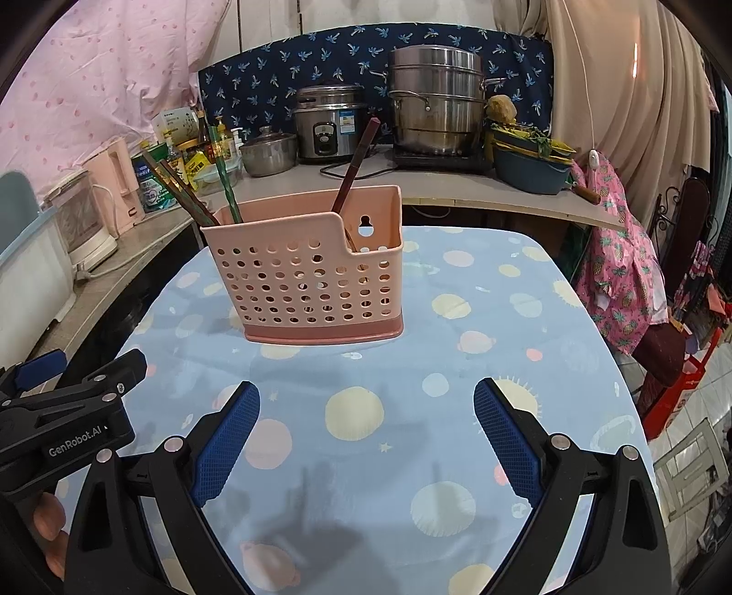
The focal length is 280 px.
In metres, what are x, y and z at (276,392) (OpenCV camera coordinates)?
(-0.089, 0.083, 0.257)

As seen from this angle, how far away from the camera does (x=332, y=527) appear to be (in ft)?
0.533

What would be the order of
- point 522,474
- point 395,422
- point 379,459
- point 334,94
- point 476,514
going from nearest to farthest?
point 522,474 → point 476,514 → point 379,459 → point 395,422 → point 334,94

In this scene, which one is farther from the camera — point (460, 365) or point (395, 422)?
point (460, 365)

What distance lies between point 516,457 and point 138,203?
88.3 cm

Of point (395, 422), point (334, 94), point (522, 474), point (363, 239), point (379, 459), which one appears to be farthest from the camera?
point (334, 94)

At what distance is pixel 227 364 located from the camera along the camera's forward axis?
28.6 centimetres

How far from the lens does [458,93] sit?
54.0 cm

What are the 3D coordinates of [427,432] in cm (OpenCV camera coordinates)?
(5.0, 10.5, 21.9)

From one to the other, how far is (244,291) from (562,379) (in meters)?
0.341

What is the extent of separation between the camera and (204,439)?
7.1 centimetres

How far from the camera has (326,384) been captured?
0.262 meters

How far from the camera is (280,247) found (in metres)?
0.230

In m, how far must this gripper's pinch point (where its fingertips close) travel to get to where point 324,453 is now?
0.123

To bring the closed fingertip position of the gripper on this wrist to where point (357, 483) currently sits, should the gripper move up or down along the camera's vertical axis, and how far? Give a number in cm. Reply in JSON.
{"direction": "down", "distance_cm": 10.0}

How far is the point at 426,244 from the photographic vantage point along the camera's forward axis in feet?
1.484

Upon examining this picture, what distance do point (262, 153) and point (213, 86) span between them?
1.994 feet

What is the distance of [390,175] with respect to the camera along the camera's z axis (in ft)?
2.180

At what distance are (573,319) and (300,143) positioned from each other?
85.8 cm

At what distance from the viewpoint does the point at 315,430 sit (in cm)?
22.7

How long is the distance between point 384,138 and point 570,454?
47.13 inches

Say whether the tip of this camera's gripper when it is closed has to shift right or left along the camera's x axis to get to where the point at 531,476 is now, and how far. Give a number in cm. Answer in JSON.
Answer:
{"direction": "right", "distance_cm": 4.6}

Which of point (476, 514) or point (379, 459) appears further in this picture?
point (379, 459)

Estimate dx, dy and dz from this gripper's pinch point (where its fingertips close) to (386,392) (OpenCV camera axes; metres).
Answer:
(0.016, 0.042, 0.122)

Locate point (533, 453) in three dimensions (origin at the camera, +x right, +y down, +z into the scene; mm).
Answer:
(48, 42, 64)

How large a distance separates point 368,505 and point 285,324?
0.642 ft

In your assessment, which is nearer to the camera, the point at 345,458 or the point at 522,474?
the point at 522,474
